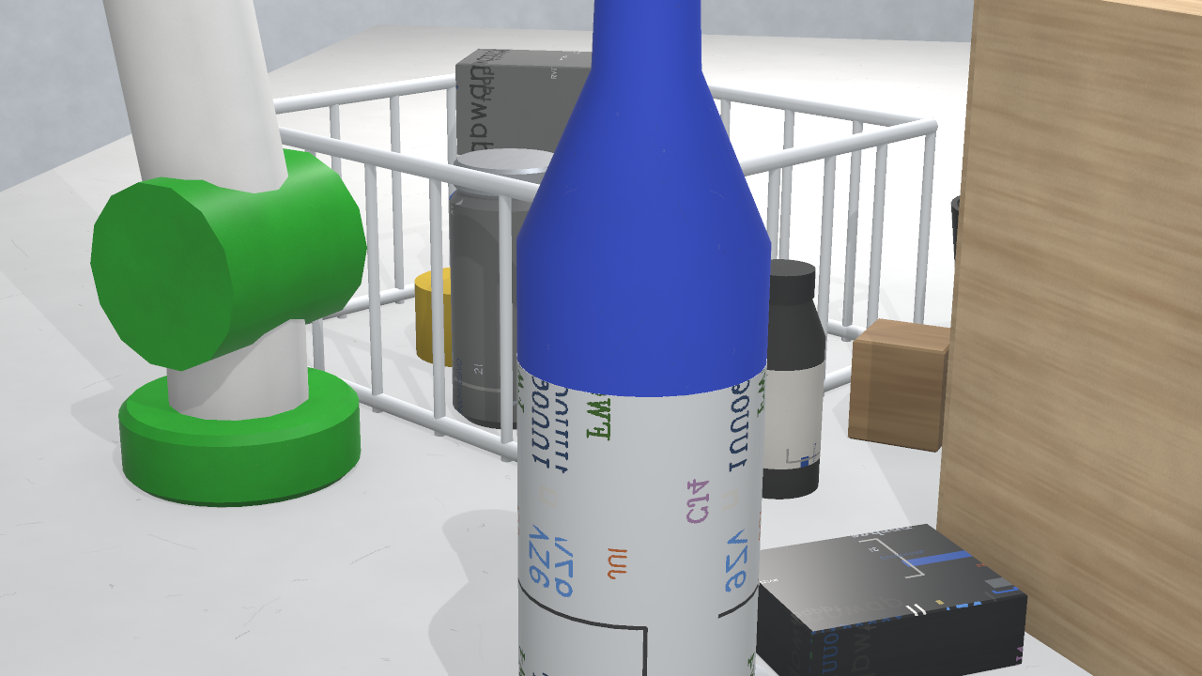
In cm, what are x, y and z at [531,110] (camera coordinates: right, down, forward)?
(-4.0, -13.1, 100.8)

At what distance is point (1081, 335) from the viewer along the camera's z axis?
0.635m

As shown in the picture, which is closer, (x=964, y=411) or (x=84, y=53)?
(x=964, y=411)

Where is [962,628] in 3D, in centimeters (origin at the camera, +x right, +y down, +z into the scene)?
(13.3, 10.7, 64.4)

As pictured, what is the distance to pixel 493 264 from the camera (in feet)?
2.843

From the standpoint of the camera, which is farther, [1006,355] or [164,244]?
[164,244]

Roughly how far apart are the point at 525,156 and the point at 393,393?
0.156 metres

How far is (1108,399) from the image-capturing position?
62.7 cm

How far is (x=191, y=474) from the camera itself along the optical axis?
79.1cm

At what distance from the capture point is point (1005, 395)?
0.680 metres

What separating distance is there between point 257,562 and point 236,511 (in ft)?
0.193

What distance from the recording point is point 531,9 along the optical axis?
3490mm

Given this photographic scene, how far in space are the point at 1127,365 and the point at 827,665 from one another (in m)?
0.150

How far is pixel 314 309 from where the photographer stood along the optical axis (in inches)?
32.37

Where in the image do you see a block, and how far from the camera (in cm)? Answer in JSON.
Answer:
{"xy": [900, 385], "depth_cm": 86.9}

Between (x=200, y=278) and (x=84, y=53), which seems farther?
(x=84, y=53)

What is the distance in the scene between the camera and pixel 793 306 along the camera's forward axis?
793mm

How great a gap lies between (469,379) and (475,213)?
0.289 feet
